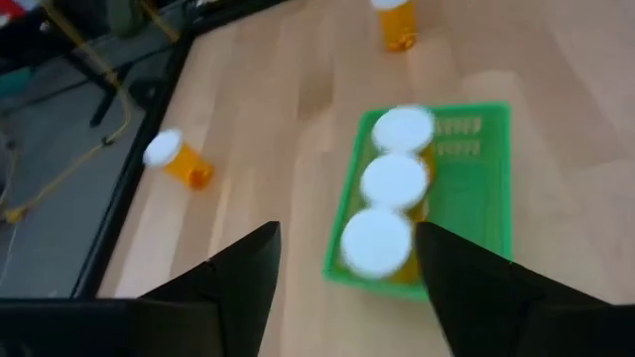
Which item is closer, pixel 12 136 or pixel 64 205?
pixel 64 205

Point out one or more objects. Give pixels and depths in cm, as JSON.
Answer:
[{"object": "basket", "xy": [476, 188], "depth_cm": 26.6}]

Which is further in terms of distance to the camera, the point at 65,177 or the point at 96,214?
the point at 65,177

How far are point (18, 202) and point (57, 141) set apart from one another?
622mm

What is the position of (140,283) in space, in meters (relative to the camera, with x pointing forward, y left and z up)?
(0.348, 0.197, -0.111)

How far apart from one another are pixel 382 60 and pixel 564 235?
270 millimetres

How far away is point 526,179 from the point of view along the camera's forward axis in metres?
0.26

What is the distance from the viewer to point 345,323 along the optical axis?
0.25 m

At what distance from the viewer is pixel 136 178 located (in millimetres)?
446

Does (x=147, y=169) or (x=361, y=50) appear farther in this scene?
(x=147, y=169)

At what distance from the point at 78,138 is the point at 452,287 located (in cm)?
343.2

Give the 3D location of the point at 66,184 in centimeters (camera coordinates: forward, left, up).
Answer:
(242.0, 193.6, -2.6)

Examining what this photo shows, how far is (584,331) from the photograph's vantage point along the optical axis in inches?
1.73

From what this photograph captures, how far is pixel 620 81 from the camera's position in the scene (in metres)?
0.27

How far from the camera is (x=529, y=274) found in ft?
0.22

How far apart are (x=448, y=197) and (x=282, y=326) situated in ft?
0.58

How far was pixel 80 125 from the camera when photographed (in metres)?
2.85

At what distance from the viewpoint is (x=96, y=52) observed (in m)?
3.28
